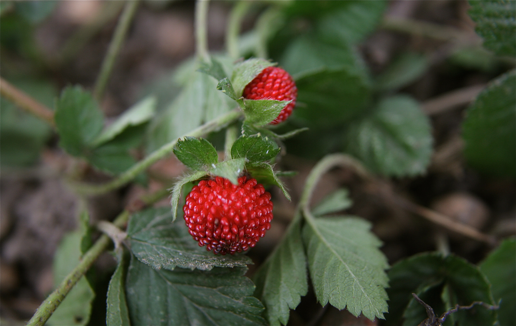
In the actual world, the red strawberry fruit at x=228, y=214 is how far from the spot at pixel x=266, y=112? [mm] 15
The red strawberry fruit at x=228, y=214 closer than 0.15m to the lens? yes
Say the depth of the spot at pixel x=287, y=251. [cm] 8.0
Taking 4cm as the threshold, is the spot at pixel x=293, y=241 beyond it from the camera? yes
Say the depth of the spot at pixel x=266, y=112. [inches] 2.7
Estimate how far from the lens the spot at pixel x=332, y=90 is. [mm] 94
